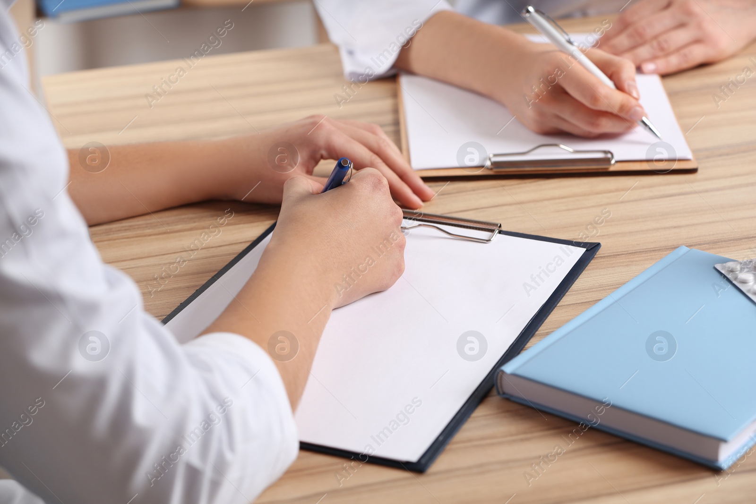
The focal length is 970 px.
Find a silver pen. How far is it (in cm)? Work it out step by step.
Location: (572, 50)
Edge pixels: (527, 7), (660, 135)
Size in pixels = √((660 - 527)² + (135 - 7)²) = 185 px
Physical size ≈ 16.2 cm
Distance from the camera = focal length × physical size / size in pixels = 970 × 16.2 / 185 = 84.9 cm
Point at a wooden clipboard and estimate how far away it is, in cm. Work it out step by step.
Location: (541, 167)
Edge pixels: (403, 154), (698, 170)
Size in pixels = √((698 - 403)² + (170 - 154)²) = 295 px
Physical size ≈ 24.0 cm
Distance from the camera = focal length × physical size / size in pixels = 970 × 24.0 / 295 = 78.9 cm
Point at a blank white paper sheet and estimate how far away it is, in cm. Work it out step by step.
Location: (408, 337)
Edge pixels: (181, 341), (584, 250)
Size in pixels = √((584 - 181)² + (341 - 250)²) = 413 px
Physical size ≈ 27.1 cm
Distance from the camera = focal length × physical size / size in pixels = 970 × 27.1 / 413 = 63.6 cm
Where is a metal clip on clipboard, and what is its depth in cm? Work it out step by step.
Location: (552, 160)
Edge pixels: (487, 162), (614, 158)
Size in pixels = √((614 - 487)² + (162 - 158)²) = 127 px
Physical size ≈ 10.3 cm
Distance from the camera = focal length × physical size / size in pixels = 970 × 10.3 / 127 = 78.7 cm
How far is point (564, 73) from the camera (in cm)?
81.9
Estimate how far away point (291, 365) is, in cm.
59.4
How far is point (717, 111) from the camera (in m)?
0.85
